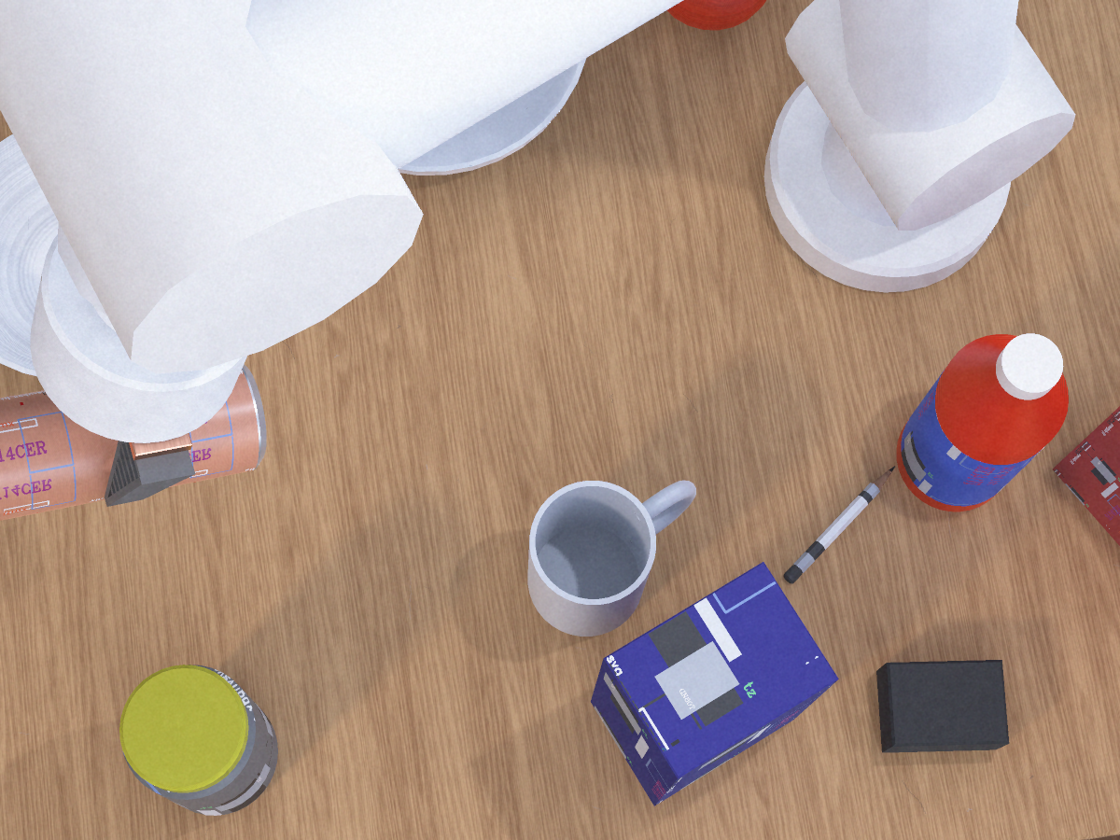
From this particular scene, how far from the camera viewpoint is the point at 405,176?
121.9 cm

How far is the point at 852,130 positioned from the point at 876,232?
119mm

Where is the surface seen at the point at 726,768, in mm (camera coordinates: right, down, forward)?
(91, 191, 1133)

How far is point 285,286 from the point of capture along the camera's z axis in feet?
2.24

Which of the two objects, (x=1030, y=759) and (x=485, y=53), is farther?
(x=1030, y=759)

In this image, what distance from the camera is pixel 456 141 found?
121.6 cm

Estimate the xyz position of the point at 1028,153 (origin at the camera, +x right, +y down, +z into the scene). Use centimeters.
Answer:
(24.6, -14.0, 108.5)

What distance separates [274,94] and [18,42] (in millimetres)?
87

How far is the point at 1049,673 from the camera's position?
3.777ft

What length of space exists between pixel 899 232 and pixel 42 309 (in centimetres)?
56.0

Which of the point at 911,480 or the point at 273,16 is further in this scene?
the point at 911,480

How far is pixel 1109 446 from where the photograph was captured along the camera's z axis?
3.588 feet

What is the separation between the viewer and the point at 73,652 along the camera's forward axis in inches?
44.92

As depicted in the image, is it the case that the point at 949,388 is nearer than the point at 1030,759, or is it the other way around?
the point at 949,388

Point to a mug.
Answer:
(596, 553)

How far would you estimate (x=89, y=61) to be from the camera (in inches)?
25.49

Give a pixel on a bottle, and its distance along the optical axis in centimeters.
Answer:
(983,420), 103.7 centimeters

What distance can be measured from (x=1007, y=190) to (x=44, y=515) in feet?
1.90

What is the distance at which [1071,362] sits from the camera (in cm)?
119.9
